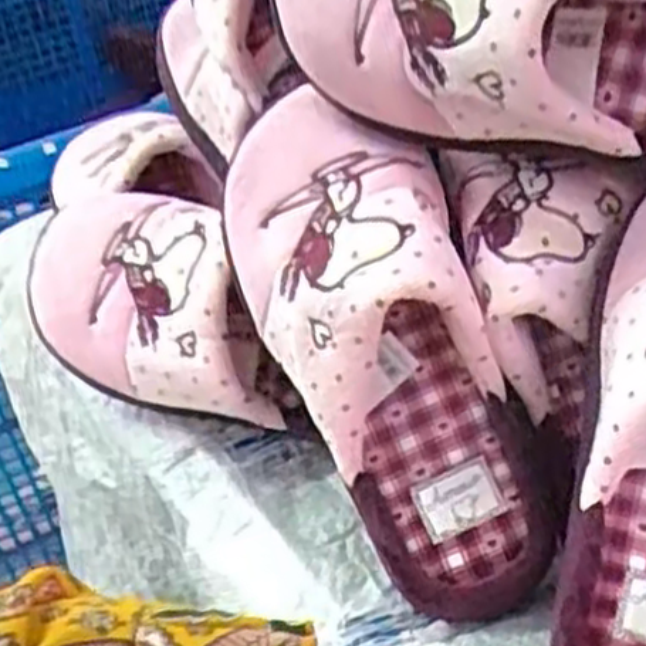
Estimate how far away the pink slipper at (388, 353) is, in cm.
44.9
